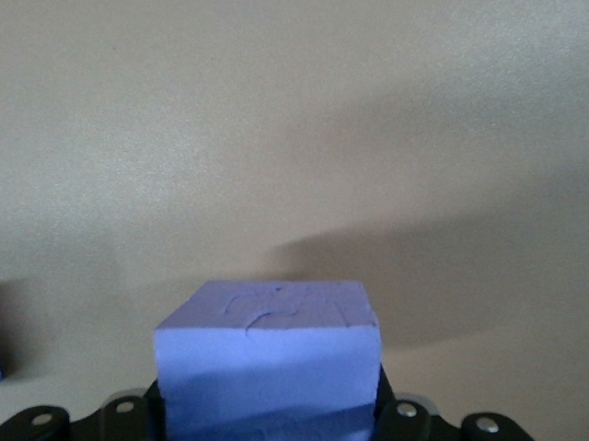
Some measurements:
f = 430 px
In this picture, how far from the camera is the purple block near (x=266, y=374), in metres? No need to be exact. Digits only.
0.11
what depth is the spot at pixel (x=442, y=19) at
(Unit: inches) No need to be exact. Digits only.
8
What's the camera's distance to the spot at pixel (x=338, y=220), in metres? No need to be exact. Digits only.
0.22
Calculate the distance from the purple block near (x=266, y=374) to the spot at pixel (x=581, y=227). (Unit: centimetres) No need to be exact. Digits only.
19
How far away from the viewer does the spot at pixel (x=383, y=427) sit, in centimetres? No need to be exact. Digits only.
10
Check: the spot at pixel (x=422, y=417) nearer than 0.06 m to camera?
No.
